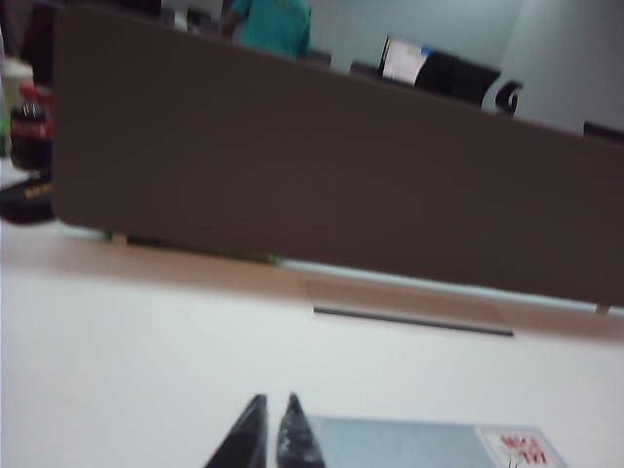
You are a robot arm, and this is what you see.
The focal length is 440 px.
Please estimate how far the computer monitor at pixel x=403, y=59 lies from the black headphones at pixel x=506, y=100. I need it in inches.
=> Around 46.2 inches, point to point.
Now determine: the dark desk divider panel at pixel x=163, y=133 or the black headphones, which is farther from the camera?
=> Farther: the black headphones
